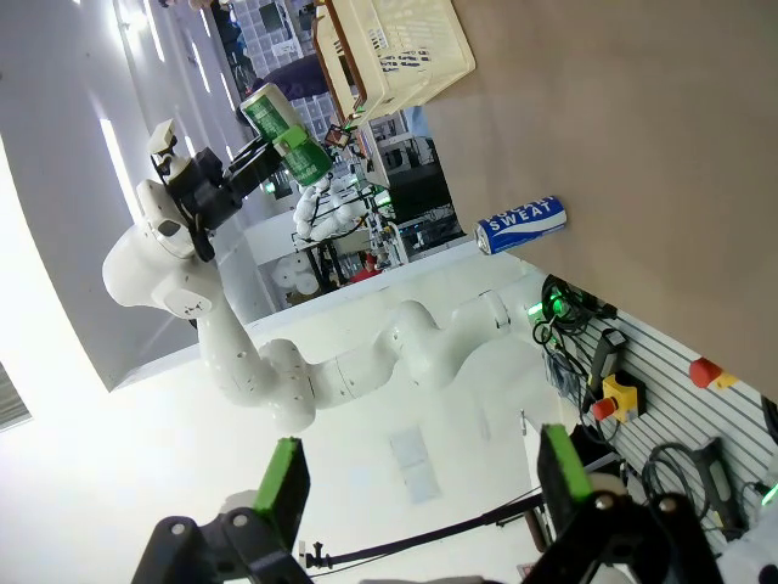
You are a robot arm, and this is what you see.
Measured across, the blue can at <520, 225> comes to 53 millimeters.
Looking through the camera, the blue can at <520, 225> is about 599 millimeters away.
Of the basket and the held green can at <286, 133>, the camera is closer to the held green can.
